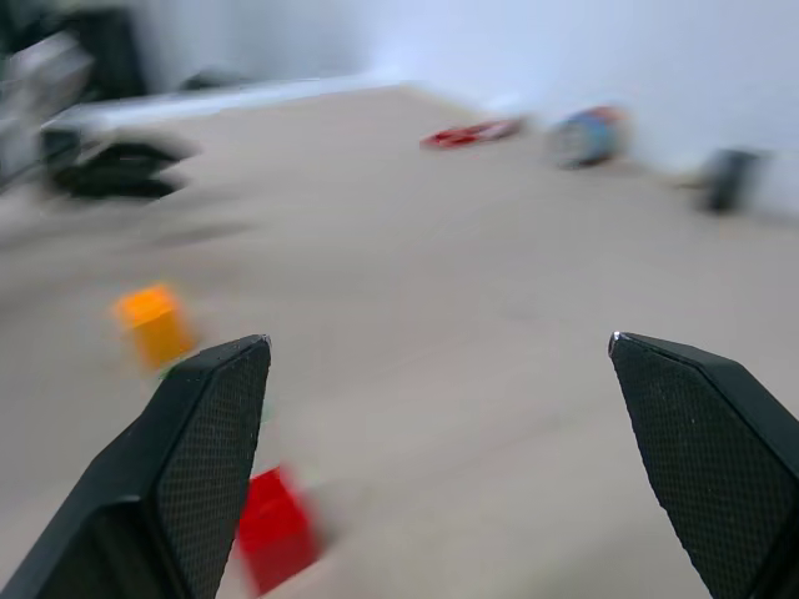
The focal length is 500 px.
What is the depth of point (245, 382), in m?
0.080
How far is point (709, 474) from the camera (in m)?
0.071
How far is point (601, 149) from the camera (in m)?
0.621
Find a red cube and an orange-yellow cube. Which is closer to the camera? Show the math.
Red cube: at (276, 537), depth ≈ 18.3 cm
Orange-yellow cube: at (151, 315), depth ≈ 29.8 cm
Comparison: 18.3 < 29.8
Closer: red cube
